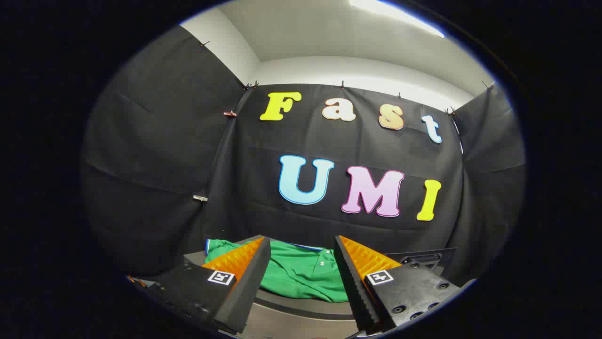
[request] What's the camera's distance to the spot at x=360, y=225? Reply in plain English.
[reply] Approximately 780 mm.
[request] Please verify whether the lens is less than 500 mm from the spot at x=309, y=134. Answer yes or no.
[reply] No
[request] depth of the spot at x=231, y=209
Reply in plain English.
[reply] The spot at x=231, y=209 sits about 873 mm away.
